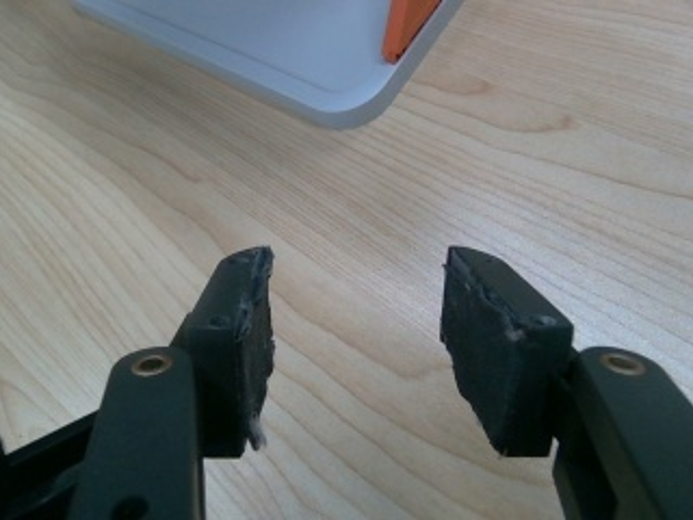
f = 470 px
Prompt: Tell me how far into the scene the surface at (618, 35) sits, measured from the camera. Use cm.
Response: That's 17.7cm.

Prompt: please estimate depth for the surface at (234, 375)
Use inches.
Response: 2.8in or so.

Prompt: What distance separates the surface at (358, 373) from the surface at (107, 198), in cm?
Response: approx 15.1cm

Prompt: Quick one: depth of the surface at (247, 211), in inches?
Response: Approximately 7.8in.

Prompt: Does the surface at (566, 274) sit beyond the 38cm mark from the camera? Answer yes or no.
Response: no

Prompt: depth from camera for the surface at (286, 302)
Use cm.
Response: Somewhere near 18.0cm.

